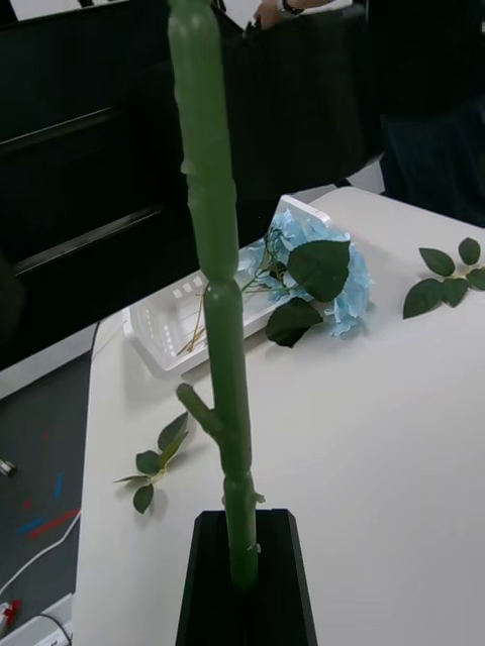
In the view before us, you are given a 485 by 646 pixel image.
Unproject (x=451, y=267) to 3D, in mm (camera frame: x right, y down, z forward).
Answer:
(307, -81, 567)

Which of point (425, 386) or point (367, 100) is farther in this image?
point (425, 386)

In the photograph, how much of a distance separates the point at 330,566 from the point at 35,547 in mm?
1608

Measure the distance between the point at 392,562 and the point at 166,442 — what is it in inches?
12.44

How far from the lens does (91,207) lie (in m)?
0.10

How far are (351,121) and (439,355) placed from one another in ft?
1.51

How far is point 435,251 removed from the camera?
1.900 ft

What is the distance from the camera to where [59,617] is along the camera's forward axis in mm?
1180

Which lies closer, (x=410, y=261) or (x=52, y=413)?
(x=410, y=261)

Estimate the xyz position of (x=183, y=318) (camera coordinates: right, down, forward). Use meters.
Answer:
(-0.109, -0.012, 0.804)

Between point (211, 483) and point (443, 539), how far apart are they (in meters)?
0.25

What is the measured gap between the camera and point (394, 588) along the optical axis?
12.59 inches

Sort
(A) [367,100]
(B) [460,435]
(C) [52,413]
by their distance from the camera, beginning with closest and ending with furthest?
1. (A) [367,100]
2. (B) [460,435]
3. (C) [52,413]

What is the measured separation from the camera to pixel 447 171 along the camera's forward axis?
1119mm

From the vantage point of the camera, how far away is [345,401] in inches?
19.15

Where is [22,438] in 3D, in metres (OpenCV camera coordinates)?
(-1.177, 0.627, 2.162)

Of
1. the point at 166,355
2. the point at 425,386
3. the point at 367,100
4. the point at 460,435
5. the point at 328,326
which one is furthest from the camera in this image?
the point at 166,355

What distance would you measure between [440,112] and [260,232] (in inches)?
46.16

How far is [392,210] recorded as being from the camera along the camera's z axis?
0.79 meters

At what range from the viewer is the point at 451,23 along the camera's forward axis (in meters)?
0.90

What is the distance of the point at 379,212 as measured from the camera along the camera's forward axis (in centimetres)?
81.2
